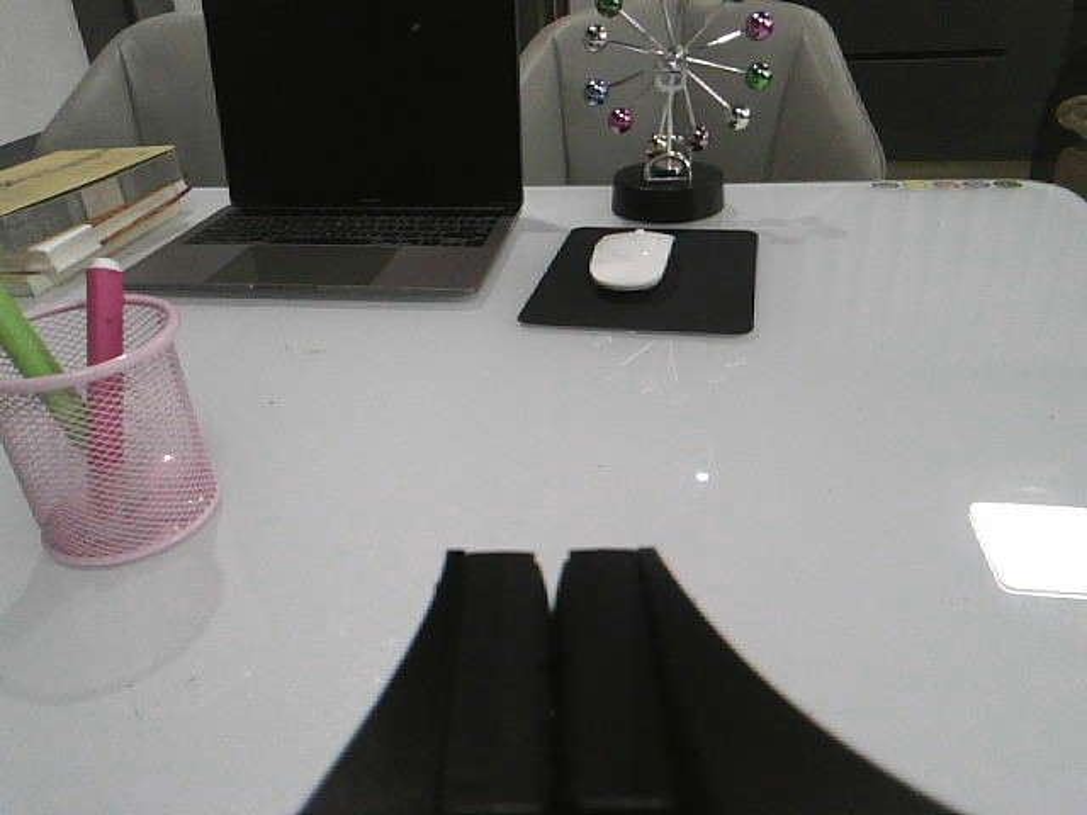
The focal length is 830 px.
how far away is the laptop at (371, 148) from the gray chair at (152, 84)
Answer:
About 56.6 cm, straight-line.
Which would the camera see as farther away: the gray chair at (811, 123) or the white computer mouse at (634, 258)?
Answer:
Probably the gray chair.
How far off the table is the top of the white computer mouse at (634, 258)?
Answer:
It reaches 2.7 cm.
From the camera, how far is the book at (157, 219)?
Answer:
82.3 cm.
